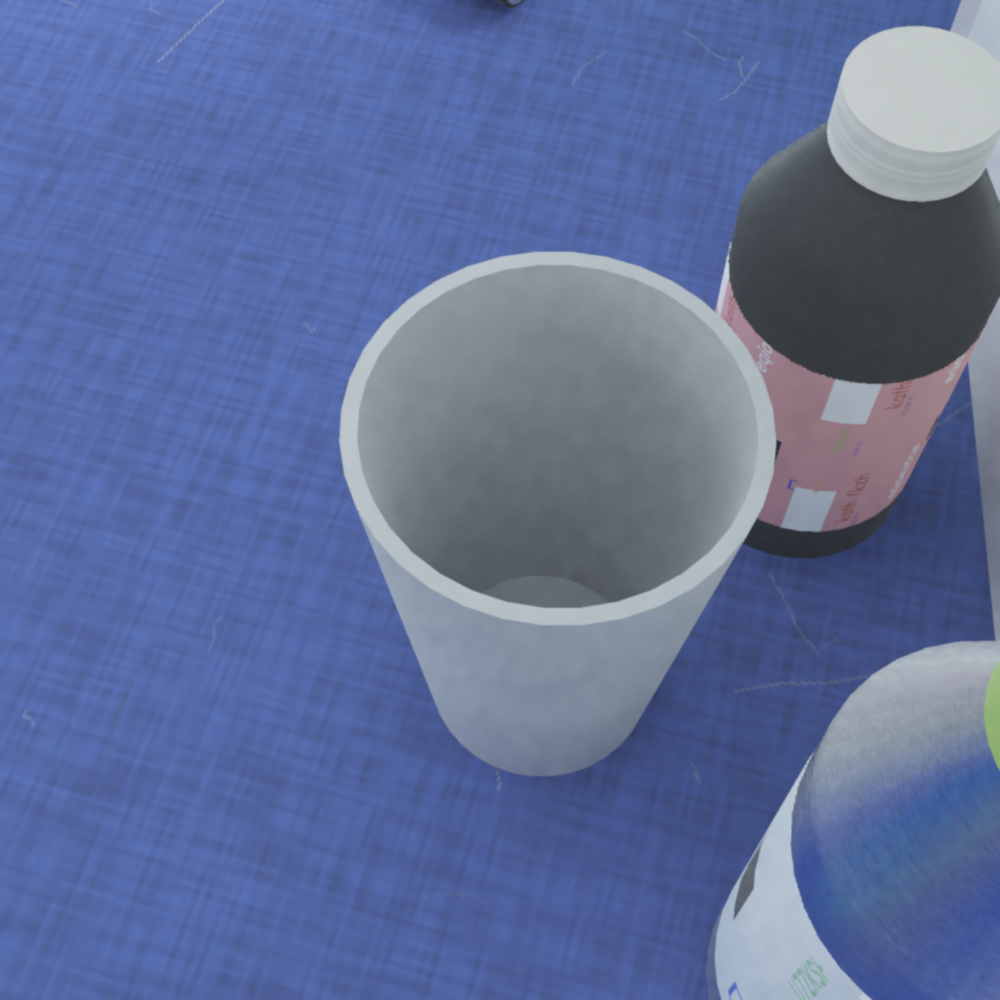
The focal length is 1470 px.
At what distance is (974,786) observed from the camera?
182 millimetres

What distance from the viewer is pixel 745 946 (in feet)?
0.879

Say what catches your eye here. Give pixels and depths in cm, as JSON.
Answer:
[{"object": "cup", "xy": [553, 491], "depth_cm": 32.8}]

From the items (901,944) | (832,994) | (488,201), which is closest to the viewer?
(901,944)

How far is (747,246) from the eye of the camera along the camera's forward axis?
0.293 metres

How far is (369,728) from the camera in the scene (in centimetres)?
34.3

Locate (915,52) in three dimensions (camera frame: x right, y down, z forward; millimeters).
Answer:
(75, -81, 264)

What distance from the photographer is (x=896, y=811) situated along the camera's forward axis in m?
0.195

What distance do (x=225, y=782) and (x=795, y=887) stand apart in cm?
15.6

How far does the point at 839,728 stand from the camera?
0.215m

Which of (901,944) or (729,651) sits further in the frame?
(729,651)

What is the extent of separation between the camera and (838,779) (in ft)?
0.682

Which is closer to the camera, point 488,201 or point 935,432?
point 935,432

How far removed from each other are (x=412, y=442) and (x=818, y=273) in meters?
0.085

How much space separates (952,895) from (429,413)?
5.48 inches

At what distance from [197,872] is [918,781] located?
0.618 feet

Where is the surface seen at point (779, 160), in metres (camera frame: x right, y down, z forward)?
(0.056, -0.068, 0.294)

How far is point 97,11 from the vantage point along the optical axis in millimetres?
454
